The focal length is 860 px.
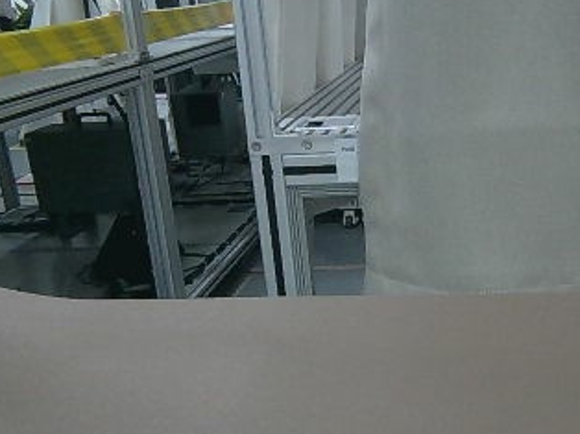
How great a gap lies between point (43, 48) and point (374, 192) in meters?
1.087

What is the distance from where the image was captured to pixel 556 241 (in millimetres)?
952

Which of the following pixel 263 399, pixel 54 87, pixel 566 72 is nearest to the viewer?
pixel 263 399

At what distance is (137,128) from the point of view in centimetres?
225.9

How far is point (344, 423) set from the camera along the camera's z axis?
11.73 inches

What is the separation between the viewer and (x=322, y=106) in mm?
1219

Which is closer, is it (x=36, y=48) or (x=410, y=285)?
(x=410, y=285)

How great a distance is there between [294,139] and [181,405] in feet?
2.279

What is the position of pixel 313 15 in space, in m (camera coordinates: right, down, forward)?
(0.036, -0.302, 1.311)

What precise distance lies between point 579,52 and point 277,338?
652 mm

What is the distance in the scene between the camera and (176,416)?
1.049 feet

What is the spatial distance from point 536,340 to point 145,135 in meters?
1.988

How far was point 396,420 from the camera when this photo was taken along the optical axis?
0.296m

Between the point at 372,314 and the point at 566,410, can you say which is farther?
the point at 372,314

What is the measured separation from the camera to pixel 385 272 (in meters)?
1.000

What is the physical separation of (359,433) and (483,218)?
69.7 centimetres

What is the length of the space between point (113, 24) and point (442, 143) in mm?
1378

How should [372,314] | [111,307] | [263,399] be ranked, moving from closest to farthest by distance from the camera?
1. [263,399]
2. [372,314]
3. [111,307]

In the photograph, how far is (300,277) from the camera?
105.4 cm

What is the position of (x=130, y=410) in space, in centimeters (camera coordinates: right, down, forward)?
(-5.9, 7.3, 32.7)

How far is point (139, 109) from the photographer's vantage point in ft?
7.352

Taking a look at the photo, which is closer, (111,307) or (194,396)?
(194,396)

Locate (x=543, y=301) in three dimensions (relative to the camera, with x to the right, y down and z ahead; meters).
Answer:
(0.115, 0.038, 0.377)
